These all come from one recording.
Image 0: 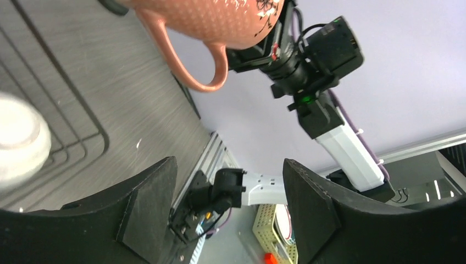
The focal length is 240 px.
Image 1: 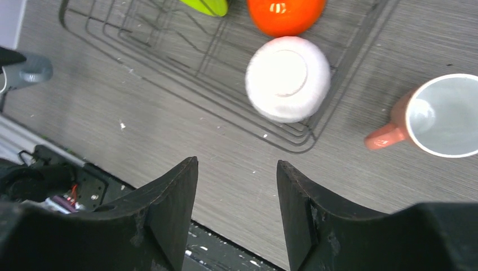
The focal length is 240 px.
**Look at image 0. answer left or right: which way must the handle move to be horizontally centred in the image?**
right

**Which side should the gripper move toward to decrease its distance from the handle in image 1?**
right

